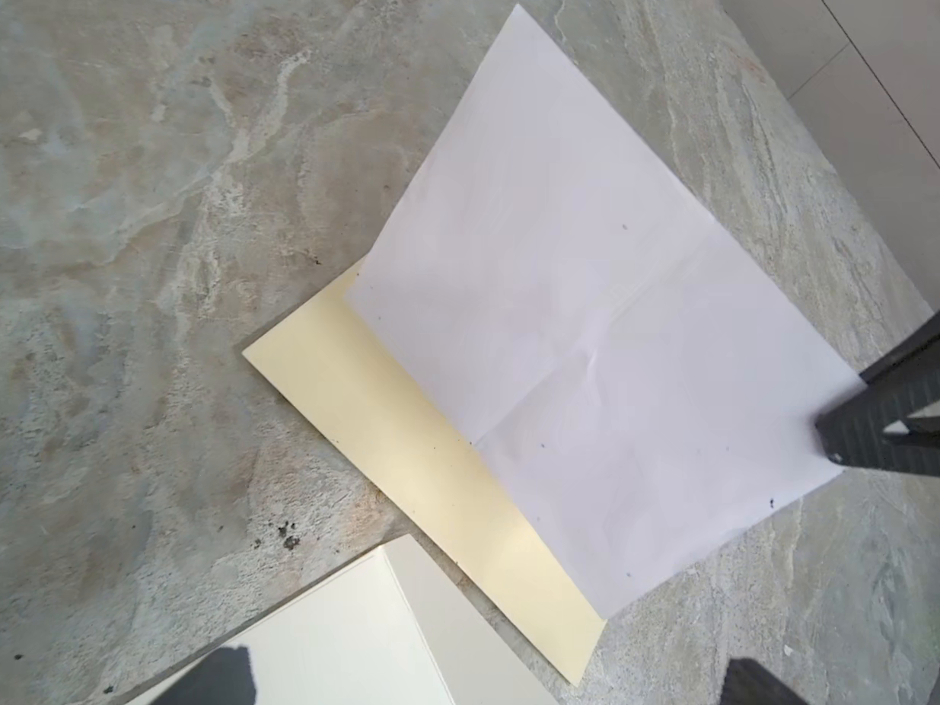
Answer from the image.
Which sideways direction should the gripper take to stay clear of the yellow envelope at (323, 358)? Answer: Right.
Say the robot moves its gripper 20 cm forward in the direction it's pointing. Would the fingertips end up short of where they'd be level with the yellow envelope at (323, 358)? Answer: No.
